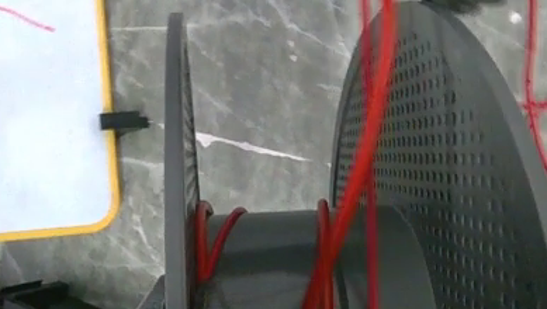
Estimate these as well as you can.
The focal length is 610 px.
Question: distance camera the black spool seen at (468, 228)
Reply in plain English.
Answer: The distance between the lens and the black spool seen at (468, 228) is 13.9 centimeters.

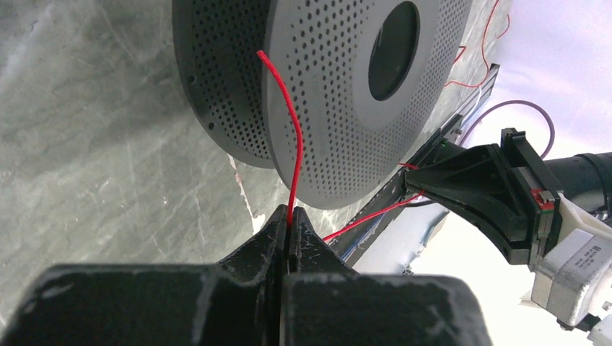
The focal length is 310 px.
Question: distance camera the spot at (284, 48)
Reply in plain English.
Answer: The distance between the lens and the spot at (284, 48) is 11.1 centimeters.

